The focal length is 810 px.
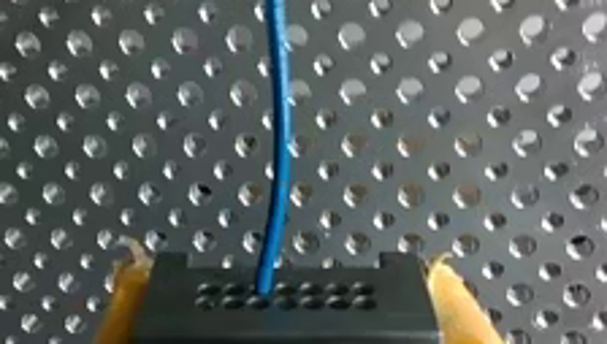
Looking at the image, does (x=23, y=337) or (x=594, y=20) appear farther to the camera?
(x=23, y=337)

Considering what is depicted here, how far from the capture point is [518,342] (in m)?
0.320

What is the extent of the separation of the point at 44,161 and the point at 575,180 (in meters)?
0.198

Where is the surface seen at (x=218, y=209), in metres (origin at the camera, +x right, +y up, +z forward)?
(-0.033, -0.015, 0.313)

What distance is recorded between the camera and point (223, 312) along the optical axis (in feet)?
0.368

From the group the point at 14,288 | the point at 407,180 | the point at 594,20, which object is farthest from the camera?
the point at 14,288

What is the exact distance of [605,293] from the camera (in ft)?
1.003

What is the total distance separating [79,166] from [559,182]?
7.06 inches

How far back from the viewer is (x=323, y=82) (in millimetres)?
290

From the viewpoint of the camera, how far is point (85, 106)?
1.002 feet

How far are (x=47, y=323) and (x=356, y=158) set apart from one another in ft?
0.499

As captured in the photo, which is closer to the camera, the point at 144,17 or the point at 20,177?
the point at 144,17

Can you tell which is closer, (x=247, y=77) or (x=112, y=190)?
(x=247, y=77)

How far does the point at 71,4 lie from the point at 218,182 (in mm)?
84

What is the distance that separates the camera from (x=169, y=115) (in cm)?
30.6

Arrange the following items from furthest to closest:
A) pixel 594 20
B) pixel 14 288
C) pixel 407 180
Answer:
1. pixel 14 288
2. pixel 407 180
3. pixel 594 20

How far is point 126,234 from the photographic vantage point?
323 mm

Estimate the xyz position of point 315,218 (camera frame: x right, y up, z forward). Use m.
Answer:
(0.005, -0.018, 0.310)

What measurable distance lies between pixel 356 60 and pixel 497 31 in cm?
4.8

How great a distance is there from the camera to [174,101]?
0.985 ft

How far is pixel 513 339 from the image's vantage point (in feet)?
1.051

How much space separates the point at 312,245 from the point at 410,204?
41 millimetres

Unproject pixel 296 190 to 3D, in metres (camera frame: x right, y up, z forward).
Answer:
(-0.003, -0.007, 0.309)
